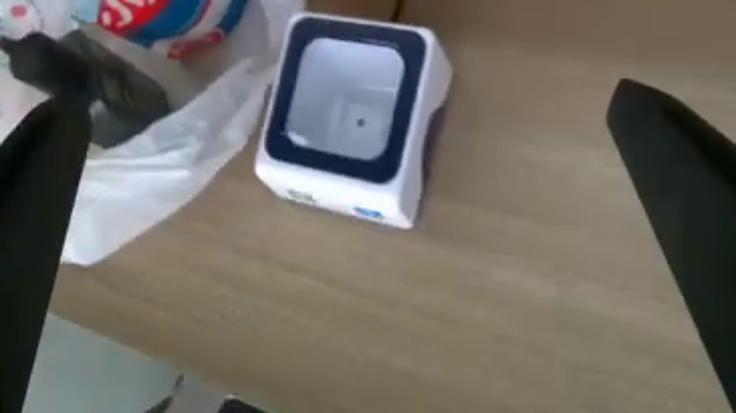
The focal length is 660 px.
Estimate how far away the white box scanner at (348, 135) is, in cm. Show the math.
Real size: about 11.7 cm
Edges: (331, 208), (377, 22)
Size in pixels = sqrt((377 - 331)^2 + (208 - 22)^2) = 192 px
Depth = focal length * real size / size in pixels = 660 * 11.7 / 192 = 40.2 cm
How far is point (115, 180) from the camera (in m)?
0.414
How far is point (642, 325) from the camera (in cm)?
36.6
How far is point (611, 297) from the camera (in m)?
0.374
